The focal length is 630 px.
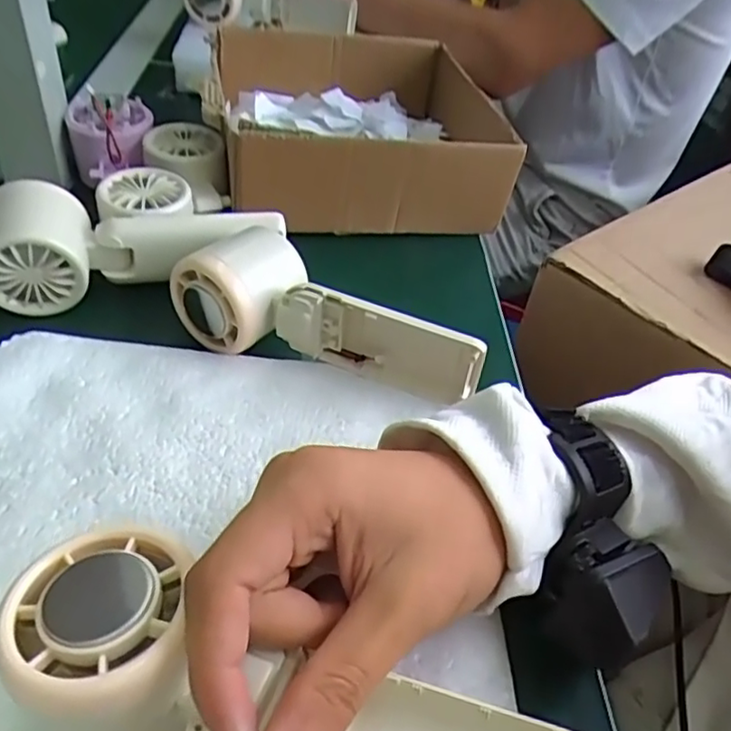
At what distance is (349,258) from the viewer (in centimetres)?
46.2

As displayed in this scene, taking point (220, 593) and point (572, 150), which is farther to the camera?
point (572, 150)

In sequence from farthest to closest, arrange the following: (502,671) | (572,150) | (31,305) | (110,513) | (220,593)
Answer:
(572,150) → (31,305) → (110,513) → (502,671) → (220,593)

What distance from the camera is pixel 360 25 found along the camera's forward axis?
2.276 feet

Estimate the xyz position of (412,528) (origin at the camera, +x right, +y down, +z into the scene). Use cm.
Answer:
(1.5, 5.1, 19.7)

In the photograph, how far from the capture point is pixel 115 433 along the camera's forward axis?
29.3 centimetres

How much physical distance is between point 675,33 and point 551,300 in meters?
0.380

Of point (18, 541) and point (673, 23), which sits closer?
point (18, 541)

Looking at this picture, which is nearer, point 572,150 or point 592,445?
point 592,445

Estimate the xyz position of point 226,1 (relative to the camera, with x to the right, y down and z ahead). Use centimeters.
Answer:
(-13.0, -34.0, 59.1)

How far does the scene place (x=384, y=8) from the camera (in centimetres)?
65.5

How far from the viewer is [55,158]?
41.9 cm

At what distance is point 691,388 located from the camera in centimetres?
30.5

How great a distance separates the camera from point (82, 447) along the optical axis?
0.941 ft

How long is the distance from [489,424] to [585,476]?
0.042 meters

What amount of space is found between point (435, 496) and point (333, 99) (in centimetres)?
39.6

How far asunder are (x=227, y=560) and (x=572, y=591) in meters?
0.136

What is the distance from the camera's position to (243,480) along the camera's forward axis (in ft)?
0.927

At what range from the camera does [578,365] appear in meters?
0.521

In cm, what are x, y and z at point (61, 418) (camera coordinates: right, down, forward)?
(-14.2, 2.5, 29.5)

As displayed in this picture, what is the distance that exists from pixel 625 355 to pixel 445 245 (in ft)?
0.537

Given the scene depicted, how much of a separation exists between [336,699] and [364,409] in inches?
6.64

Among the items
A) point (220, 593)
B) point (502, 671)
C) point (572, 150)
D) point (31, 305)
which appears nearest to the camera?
point (220, 593)
